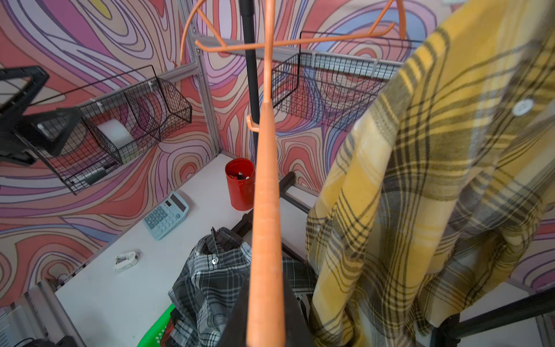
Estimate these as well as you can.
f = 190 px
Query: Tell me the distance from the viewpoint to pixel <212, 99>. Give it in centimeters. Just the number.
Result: 86.4
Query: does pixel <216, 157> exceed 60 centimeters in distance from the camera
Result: yep
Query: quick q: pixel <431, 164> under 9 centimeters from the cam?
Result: nope
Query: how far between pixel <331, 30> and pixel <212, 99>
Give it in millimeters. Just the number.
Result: 554
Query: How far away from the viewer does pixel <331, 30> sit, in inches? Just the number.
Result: 19.5
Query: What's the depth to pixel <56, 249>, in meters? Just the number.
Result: 0.584
